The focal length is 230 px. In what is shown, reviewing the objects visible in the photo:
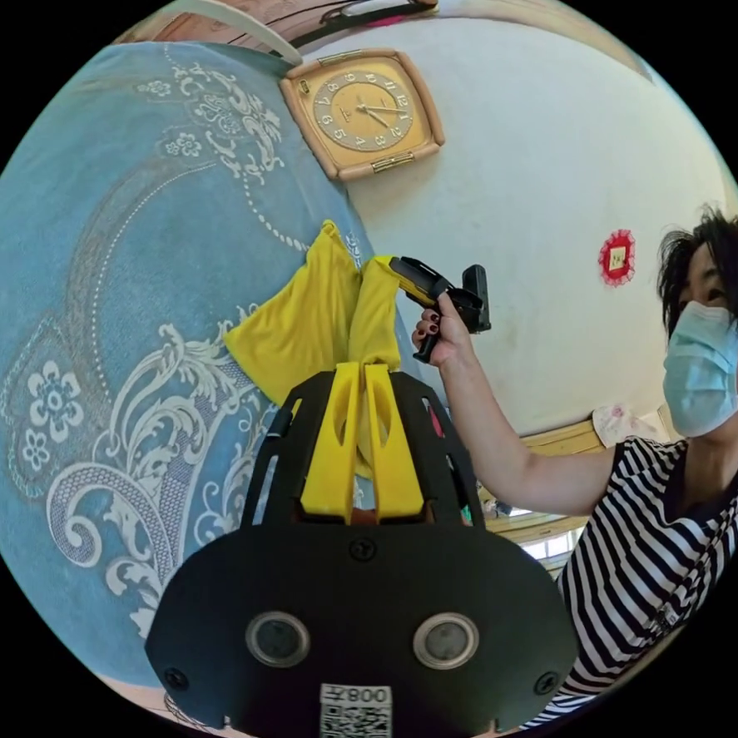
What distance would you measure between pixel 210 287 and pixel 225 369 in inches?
2.88

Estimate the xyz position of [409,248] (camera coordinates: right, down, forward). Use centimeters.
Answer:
(14.4, -42.1, 75.0)

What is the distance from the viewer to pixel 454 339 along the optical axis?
32.0 centimetres

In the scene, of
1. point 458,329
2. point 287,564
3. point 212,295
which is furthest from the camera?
point 458,329

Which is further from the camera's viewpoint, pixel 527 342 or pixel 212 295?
pixel 527 342

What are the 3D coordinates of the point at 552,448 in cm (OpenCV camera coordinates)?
(152.0, 64.7, 150.6)

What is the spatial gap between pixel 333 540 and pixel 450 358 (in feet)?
1.025

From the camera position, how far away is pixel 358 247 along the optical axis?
23.42 inches

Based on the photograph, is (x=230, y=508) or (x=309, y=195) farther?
(x=309, y=195)

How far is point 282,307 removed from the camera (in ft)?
0.790

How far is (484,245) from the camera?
2.302ft

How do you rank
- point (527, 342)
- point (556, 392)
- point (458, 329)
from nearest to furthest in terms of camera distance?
point (458, 329) < point (527, 342) < point (556, 392)

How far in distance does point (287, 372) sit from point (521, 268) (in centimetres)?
91.9

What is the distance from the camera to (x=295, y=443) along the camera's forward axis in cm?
7.7

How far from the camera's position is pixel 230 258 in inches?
7.52

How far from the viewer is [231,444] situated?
0.521ft

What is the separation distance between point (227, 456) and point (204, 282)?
0.145 m

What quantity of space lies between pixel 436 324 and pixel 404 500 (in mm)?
298

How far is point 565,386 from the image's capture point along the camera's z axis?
3.929 ft

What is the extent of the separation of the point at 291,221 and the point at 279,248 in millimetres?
77

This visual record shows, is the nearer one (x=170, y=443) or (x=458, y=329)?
(x=170, y=443)

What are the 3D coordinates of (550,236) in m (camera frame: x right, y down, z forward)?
(0.663, -0.481, 0.617)

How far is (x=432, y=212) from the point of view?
0.650 meters
